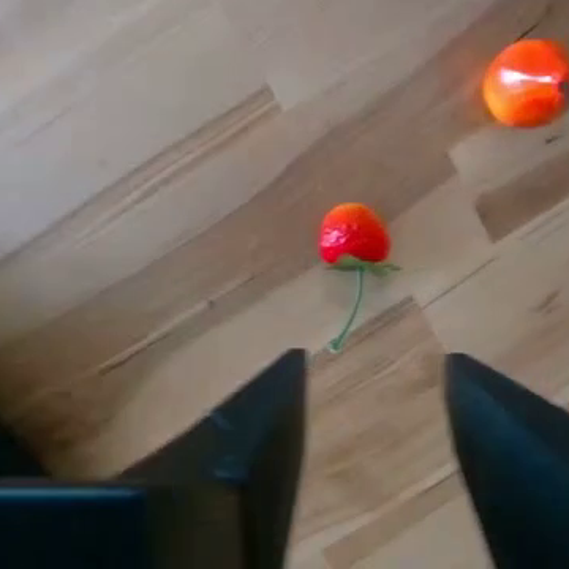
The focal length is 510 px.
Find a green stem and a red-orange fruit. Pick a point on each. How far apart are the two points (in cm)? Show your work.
Green stem: at (357, 291), depth ≈ 21.0 cm
Red-orange fruit: at (528, 82), depth ≈ 17.5 cm
Offset across the image ≈ 9.2 cm
Depth offset = 21.0 - 17.5 = 3.5 cm
Straight-line distance = sqrt(offset across the image^2 + depth offset^2) = sqrt(9.2^2 + 3.5^2) = 9.8 cm
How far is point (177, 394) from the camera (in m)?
0.21
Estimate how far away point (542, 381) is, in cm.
23.3
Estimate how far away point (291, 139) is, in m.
0.19
